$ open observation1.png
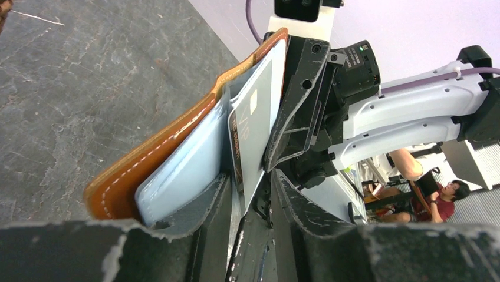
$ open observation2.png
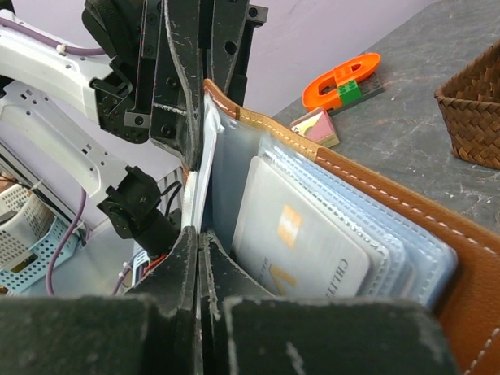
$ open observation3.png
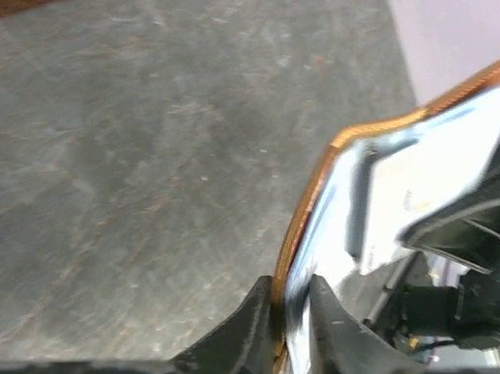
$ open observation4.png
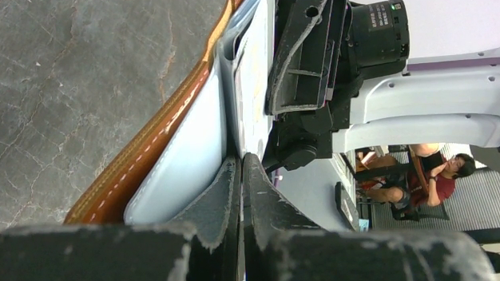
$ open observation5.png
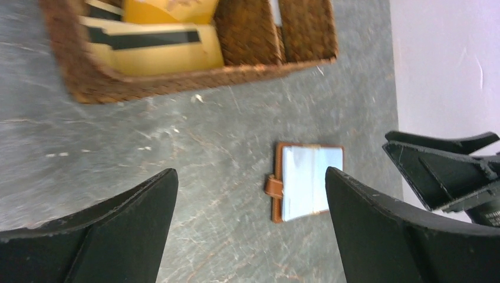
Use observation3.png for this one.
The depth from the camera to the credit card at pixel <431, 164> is 17.3 cm.
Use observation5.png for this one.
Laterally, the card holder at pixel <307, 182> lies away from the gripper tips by 7.7 cm right.
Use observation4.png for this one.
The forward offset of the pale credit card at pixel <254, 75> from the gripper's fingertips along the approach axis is 3.5 cm.
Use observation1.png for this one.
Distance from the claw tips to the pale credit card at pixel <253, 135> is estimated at 2.2 cm.
